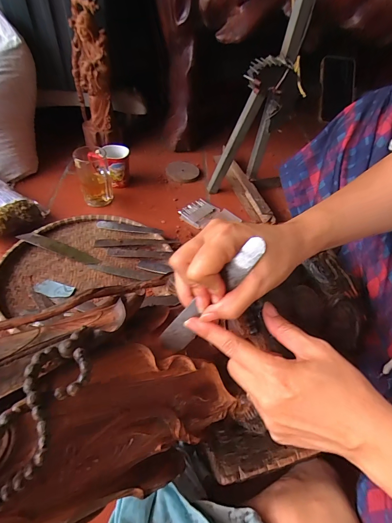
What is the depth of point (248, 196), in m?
0.798
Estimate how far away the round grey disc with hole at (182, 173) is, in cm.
90.7
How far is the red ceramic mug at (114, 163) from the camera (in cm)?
82.4
